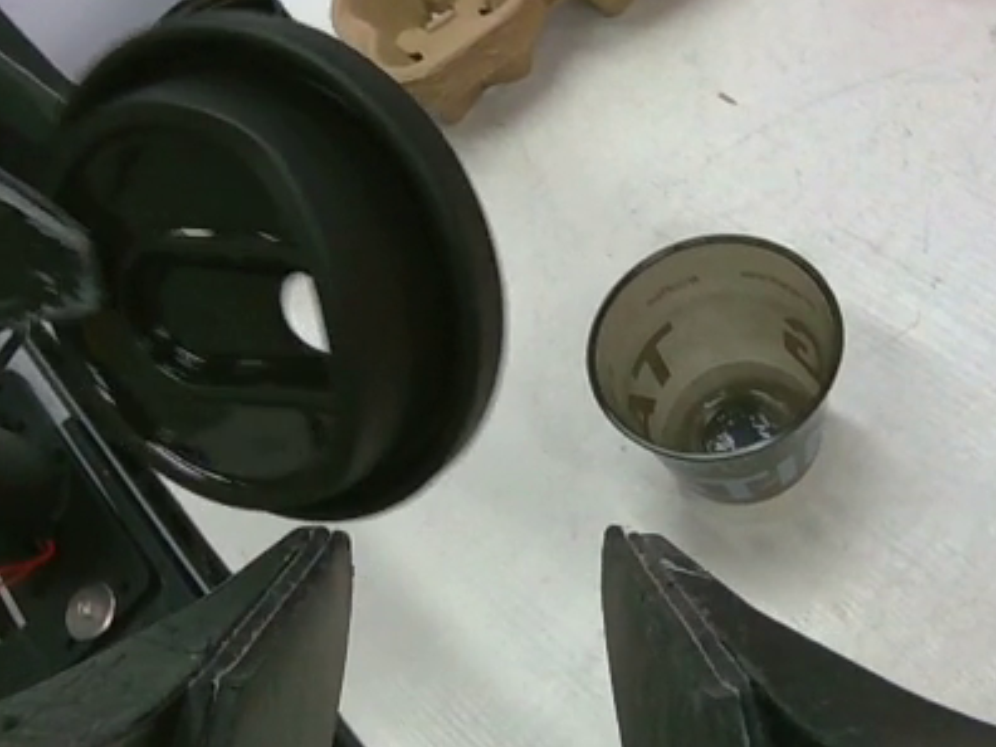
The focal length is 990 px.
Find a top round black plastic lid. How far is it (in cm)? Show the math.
Pixel: (240, 157)
Edges: (269, 16), (287, 514)
Span in pixels = sqrt((287 - 269)^2 + (514 - 16)^2) = 498 px
True span: about 7.8 cm
Depth = focal length * true span / span in pixels = 990 * 7.8 / 498 = 15.5 cm
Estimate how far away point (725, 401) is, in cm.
43.2
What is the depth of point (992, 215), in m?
0.426
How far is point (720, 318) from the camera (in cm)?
40.0
